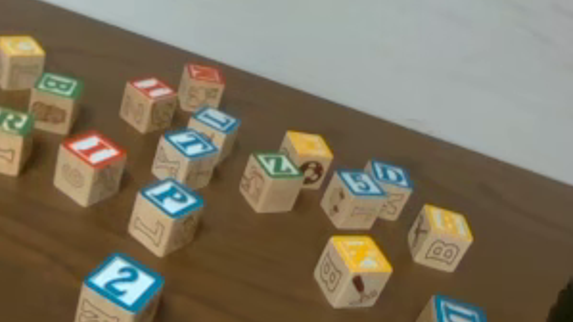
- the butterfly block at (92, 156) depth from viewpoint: 37.0 cm
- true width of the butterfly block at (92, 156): 3.8 cm
